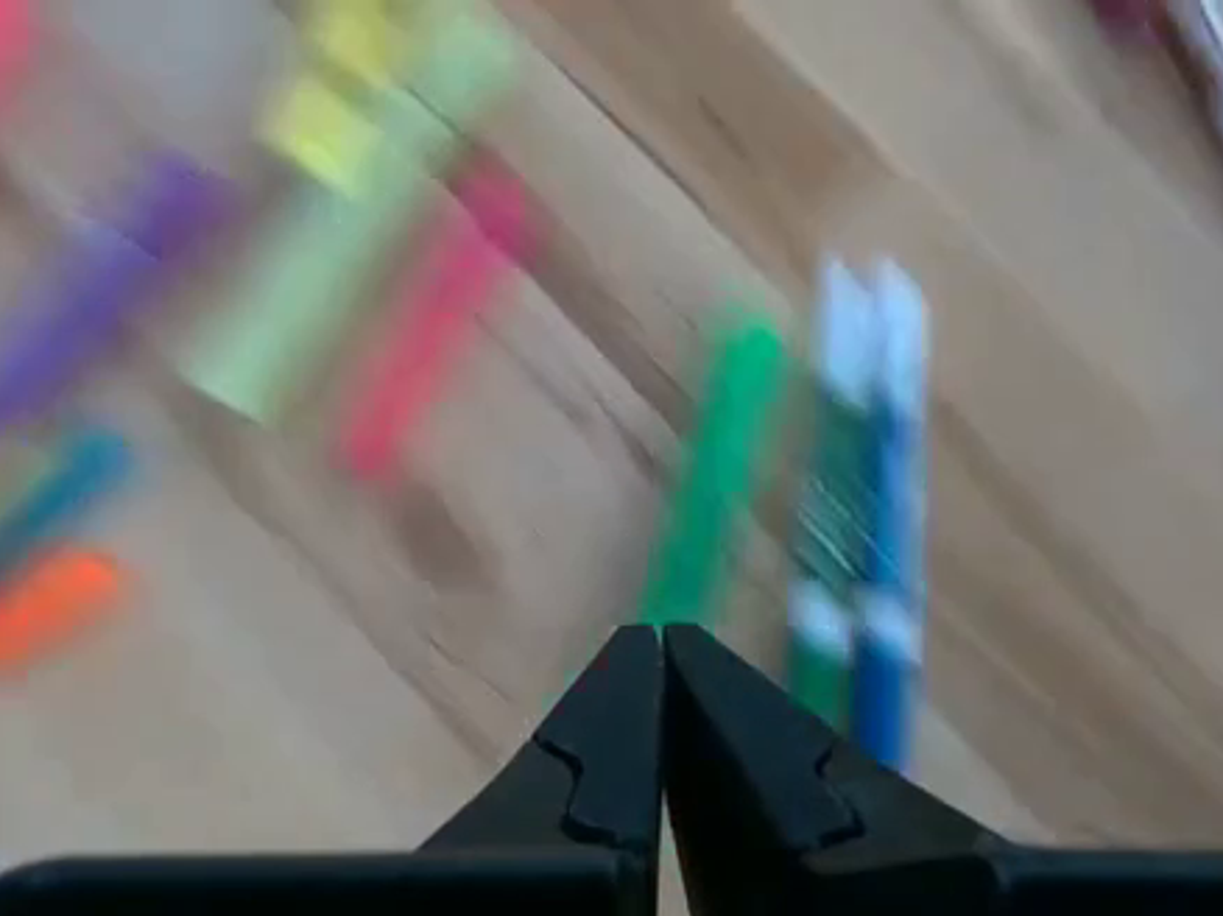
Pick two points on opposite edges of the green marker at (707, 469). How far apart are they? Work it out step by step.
Physical span: about 1.6 cm
Edge pixels: (684, 463), (749, 482)
Span in pixels = sqrt((749 - 684)^2 + (482 - 463)^2) = 68 px
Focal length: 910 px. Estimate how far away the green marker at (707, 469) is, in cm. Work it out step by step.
Distance from the camera = focal length * physical span / span in pixels = 910 * 1.6 / 68 = 21.4 cm
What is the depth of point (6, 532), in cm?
24.7
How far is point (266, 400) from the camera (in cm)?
24.3
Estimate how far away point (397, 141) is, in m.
0.229
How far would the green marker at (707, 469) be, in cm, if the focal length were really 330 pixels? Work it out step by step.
Distance from the camera = focal length * physical span / span in pixels = 330 * 1.6 / 68 = 7.8 cm
